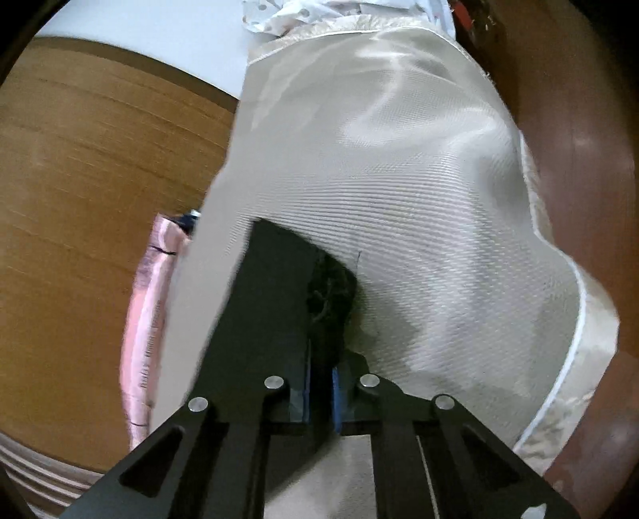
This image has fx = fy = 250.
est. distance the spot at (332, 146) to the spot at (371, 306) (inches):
8.0
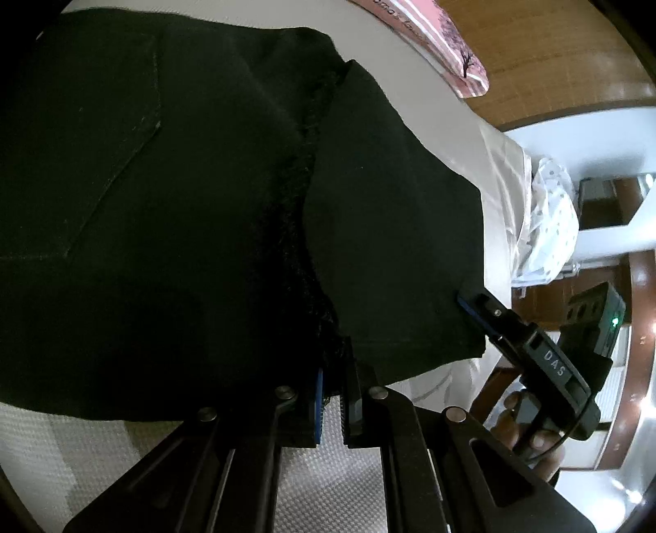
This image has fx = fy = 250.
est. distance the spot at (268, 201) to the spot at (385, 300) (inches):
3.6
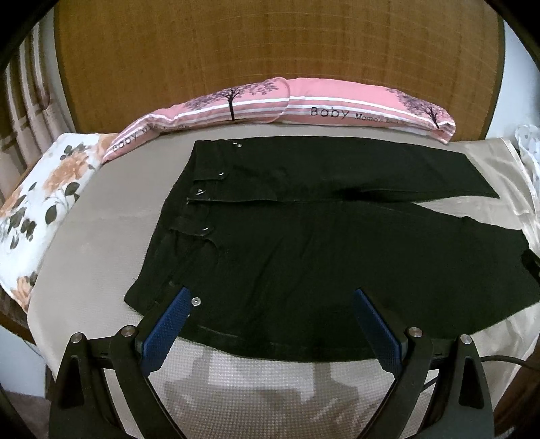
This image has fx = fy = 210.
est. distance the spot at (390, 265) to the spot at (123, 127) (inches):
38.9
